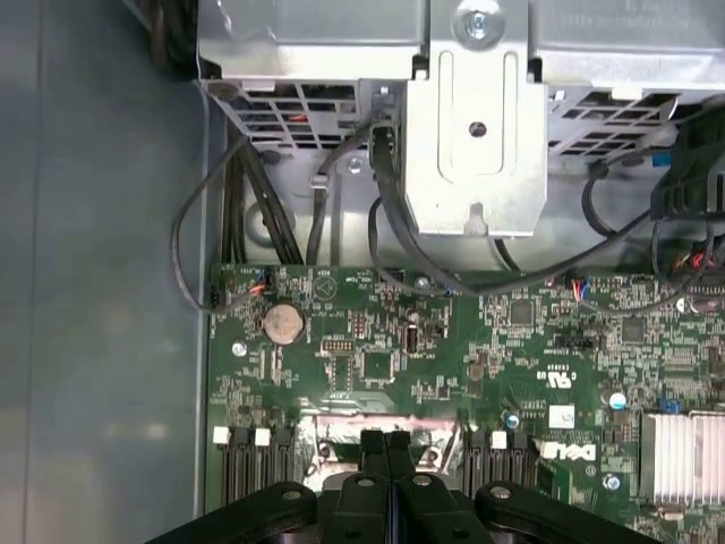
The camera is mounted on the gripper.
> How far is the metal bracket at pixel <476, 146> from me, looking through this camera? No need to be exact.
about 6 inches
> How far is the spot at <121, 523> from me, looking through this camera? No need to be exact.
about 6 inches
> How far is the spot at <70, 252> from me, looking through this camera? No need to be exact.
about 5 inches
